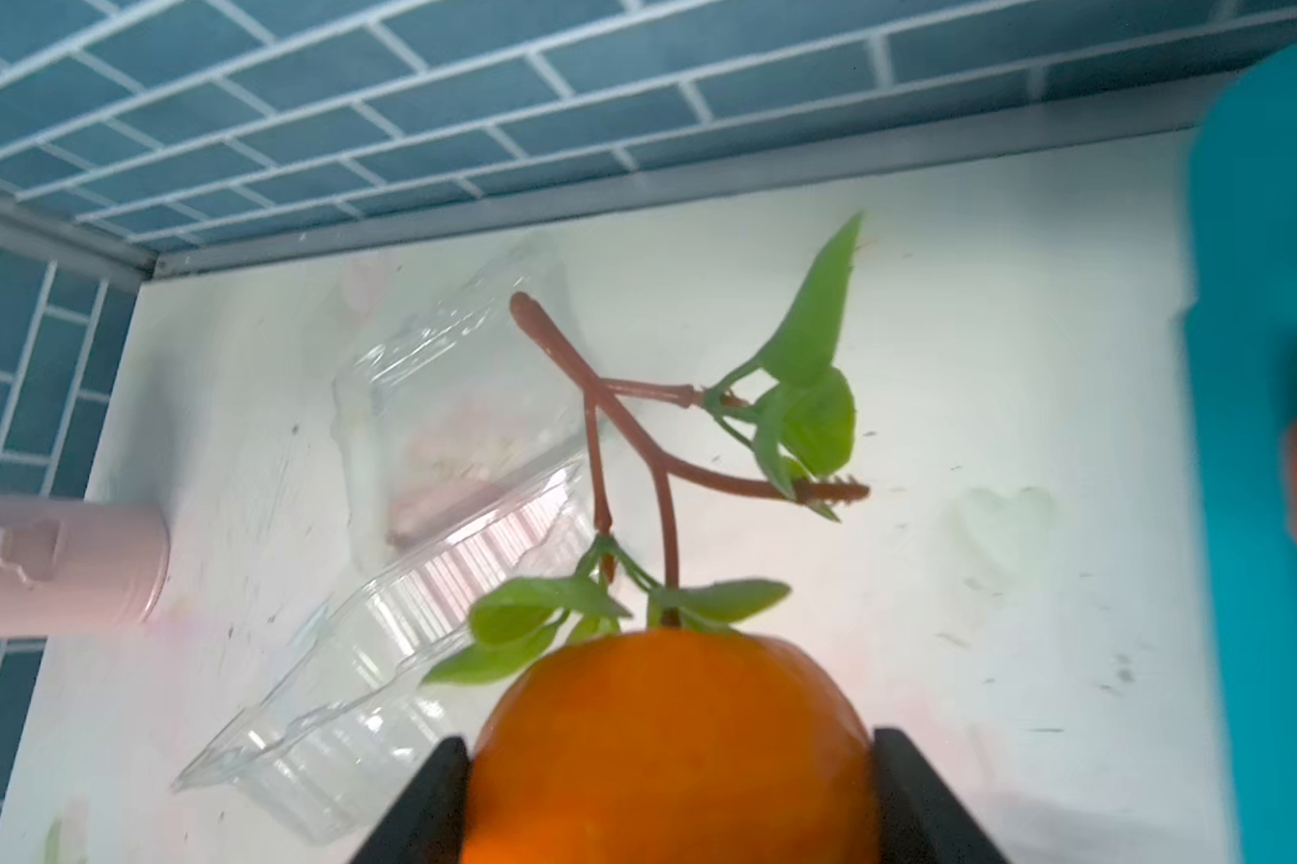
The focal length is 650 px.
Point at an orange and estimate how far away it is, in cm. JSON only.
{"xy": [669, 788], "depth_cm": 6.9}
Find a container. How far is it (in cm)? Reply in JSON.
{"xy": [63, 566], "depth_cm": 44.1}
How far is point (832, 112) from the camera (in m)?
0.338
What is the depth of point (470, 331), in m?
0.417
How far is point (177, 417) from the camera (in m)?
0.538
